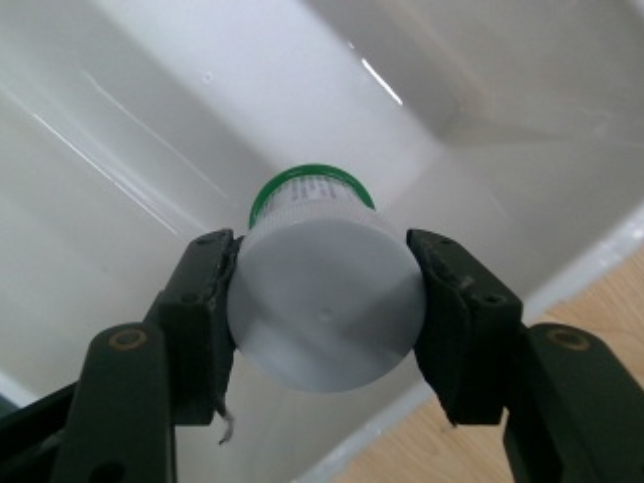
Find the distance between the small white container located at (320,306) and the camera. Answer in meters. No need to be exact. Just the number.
0.09
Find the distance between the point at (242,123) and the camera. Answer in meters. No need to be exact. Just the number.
0.22
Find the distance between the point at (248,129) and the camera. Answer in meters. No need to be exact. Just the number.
0.22
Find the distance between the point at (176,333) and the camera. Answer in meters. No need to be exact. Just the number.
0.07
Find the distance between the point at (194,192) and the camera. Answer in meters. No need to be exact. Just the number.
0.23
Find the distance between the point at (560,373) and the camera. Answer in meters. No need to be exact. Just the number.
0.06
